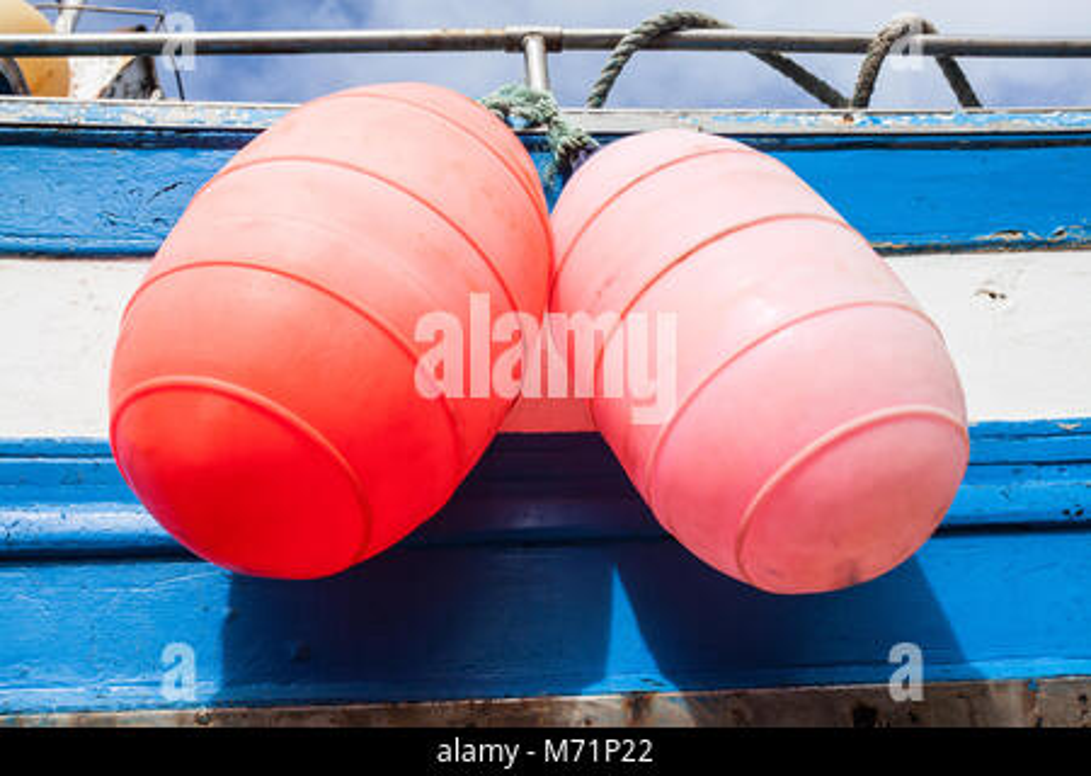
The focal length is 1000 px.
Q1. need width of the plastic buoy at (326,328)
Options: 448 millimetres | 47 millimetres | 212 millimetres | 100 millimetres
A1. 448 millimetres

